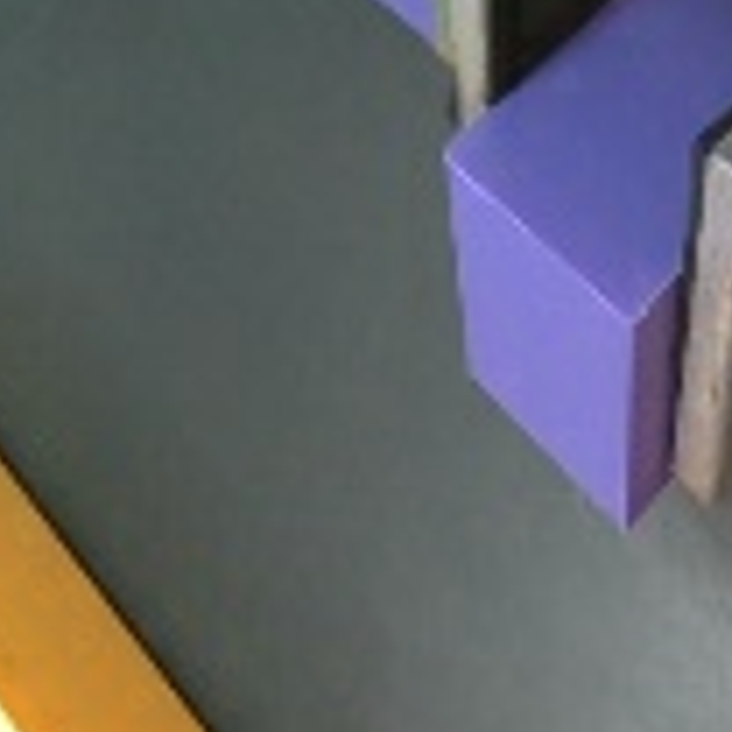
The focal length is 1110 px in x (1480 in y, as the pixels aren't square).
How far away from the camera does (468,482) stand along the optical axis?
9.26 inches

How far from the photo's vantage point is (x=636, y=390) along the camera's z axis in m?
0.13

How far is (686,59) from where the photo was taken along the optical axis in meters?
0.15

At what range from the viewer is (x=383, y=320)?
252 mm

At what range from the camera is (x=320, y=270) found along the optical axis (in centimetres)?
26.4

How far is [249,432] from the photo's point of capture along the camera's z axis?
269 mm

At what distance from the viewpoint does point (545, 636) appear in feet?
0.72

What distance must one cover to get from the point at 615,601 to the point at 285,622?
81 millimetres

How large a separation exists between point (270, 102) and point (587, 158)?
0.492ft

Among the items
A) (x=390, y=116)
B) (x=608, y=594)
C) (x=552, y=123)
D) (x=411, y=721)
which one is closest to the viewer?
(x=552, y=123)

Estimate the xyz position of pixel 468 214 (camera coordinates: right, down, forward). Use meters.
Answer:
(0.014, -0.015, 0.146)

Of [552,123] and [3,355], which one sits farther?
[3,355]

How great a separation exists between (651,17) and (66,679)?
0.536 feet

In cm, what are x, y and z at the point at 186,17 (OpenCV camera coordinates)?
(-4.3, -6.5, 29.8)

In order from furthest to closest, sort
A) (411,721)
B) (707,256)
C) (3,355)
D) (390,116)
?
(3,355) → (390,116) → (411,721) → (707,256)

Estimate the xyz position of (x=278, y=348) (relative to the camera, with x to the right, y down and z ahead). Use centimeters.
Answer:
(-2.0, -0.2, 26.8)

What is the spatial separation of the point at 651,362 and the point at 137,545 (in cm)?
18.0

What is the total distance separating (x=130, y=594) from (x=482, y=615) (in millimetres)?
98

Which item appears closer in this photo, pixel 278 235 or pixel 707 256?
pixel 707 256

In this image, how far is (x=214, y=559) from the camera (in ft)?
0.89

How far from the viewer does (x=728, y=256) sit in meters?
0.12

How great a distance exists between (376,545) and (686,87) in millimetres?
123

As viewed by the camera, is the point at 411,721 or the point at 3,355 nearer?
the point at 411,721
